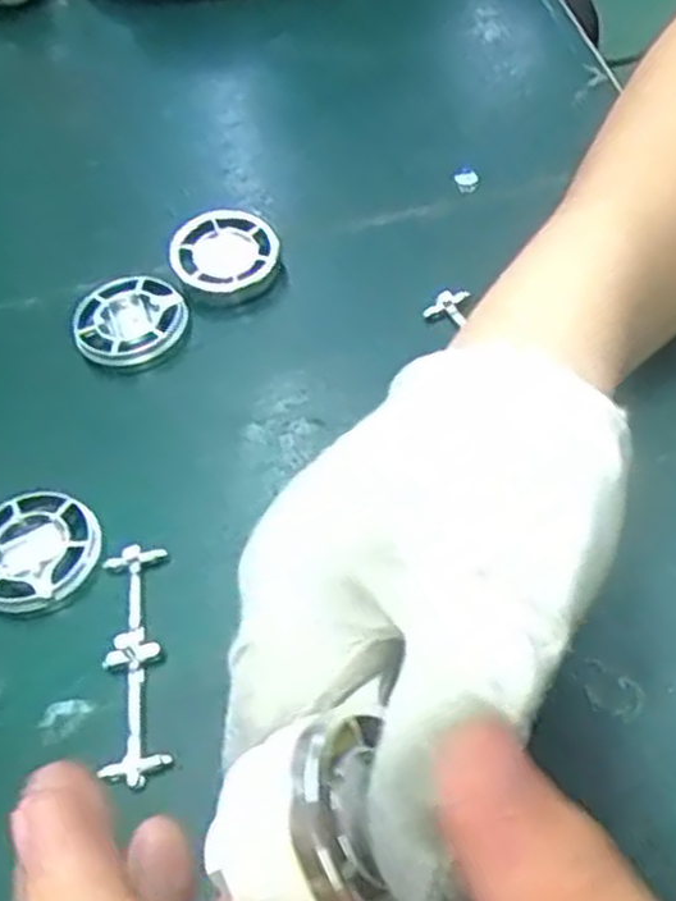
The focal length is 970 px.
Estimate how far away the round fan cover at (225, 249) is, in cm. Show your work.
Edge pixels: (168, 253), (281, 253)
Physical size ≈ 4.3 cm
Size in pixels = 281 - 168 = 113 px
Depth = focal length · physical size / size in pixels = 970 · 4.3 / 113 = 36.9 cm
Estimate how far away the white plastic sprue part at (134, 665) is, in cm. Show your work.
Edge pixels: (139, 545), (134, 791)
Physical size ≈ 6.9 cm
Size in pixels = √((139 - 134)² + (791 - 545)²) = 246 px
Depth = focal length · physical size / size in pixels = 970 · 6.9 / 246 = 27.2 cm
